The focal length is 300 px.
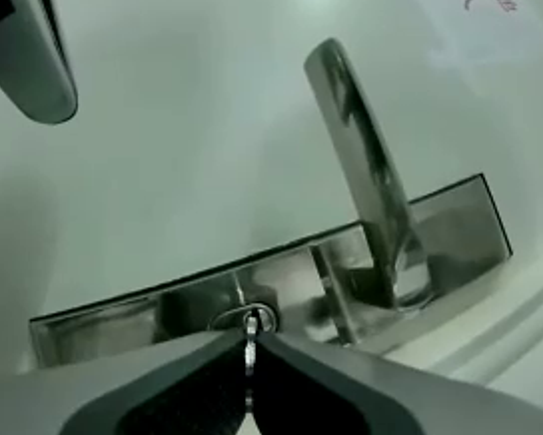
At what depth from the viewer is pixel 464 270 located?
0.189 m

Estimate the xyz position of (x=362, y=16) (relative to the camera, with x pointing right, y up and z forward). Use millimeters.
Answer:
(81, 174, 223)

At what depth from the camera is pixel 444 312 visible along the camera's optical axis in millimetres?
180

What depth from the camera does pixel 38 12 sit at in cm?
8.2

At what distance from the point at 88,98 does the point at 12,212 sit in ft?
0.312

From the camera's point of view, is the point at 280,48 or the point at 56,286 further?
the point at 280,48

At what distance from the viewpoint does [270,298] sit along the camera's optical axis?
16.6 centimetres

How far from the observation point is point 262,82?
0.201m

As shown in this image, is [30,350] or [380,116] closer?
[30,350]

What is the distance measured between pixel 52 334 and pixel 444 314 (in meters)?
0.246

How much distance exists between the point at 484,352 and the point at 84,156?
29.6cm

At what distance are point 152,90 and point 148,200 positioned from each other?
0.260 feet

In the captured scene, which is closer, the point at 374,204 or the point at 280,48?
the point at 374,204

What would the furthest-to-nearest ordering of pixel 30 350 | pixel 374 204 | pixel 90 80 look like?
pixel 90 80, pixel 30 350, pixel 374 204

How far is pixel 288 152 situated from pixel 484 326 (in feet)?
0.587

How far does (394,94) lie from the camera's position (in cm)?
21.4

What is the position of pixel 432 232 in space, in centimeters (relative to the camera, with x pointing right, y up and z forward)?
(10.9, -1.2, 19.0)

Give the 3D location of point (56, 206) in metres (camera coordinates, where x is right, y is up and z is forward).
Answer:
(-0.139, 0.005, 0.170)

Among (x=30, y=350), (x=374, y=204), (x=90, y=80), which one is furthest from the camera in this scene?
(x=90, y=80)

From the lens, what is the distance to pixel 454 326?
0.177 meters

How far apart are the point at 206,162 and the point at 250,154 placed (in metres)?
0.029

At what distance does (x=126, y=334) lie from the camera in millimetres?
156

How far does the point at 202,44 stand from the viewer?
7.88 inches
